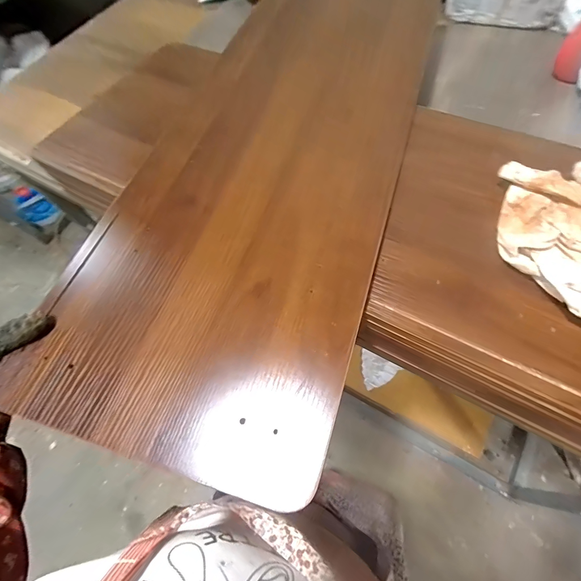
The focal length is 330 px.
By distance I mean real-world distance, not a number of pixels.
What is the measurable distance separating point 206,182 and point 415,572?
4.156 feet

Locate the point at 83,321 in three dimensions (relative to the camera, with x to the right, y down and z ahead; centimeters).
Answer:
(-22.1, 3.4, 37.1)

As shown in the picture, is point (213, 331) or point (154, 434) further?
point (213, 331)

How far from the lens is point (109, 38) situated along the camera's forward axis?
38.18 inches

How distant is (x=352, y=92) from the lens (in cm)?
47.9

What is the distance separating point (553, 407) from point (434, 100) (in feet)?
1.948

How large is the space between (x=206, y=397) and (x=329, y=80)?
0.478 metres

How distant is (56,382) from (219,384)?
6.55 inches

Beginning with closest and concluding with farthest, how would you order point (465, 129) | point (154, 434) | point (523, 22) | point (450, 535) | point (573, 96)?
point (154, 434) < point (465, 129) < point (573, 96) < point (523, 22) < point (450, 535)

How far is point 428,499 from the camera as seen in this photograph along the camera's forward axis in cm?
104.7

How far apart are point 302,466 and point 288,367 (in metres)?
0.087

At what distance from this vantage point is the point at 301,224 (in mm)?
394

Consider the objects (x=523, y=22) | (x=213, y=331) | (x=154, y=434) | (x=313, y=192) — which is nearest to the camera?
(x=154, y=434)

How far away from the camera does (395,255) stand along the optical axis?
1.240 ft

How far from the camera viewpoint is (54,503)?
0.899m

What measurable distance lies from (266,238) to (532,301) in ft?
0.982

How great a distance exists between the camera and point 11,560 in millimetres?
336

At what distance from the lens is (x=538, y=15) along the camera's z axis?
668mm

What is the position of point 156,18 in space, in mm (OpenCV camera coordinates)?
(-400, -821, 1043)

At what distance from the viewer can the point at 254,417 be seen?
0.303 meters

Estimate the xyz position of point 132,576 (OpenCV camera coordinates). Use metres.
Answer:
(-0.095, 0.175, 0.204)

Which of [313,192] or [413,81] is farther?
[413,81]

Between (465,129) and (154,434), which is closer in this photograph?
(154,434)
